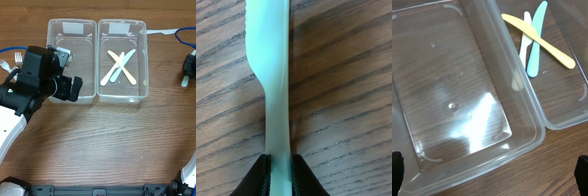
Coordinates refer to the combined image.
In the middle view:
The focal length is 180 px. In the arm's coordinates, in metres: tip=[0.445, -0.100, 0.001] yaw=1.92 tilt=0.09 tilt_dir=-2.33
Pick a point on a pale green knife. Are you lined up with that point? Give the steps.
Pale green knife: at (270, 81)
Where the gripper would land: (278, 158)
Error right in the picture ≈ -0.005 m
Error up in the picture ≈ 0.042 m
Picture right, in the arm's axes = (cos(yaw), sin(yaw)) = (cos(1.92), sin(1.92)) = (-0.342, 0.940)
Picture up, in the arm's axes = (-sin(yaw), cos(yaw)) = (-0.940, -0.342)
Move = error right × picture right + error up × picture up = -0.005 × (-0.342, 0.940) + 0.042 × (-0.940, -0.342) = (-0.038, -0.019) m
New position = tip + move = (0.445, -0.100) + (-0.038, -0.019) = (0.407, -0.119) m
Length of the move = √((-0.038)² + (-0.019)²) = 0.042 m
Lined up (within 0.02 m)? 0.042 ≥ 0.02, so no
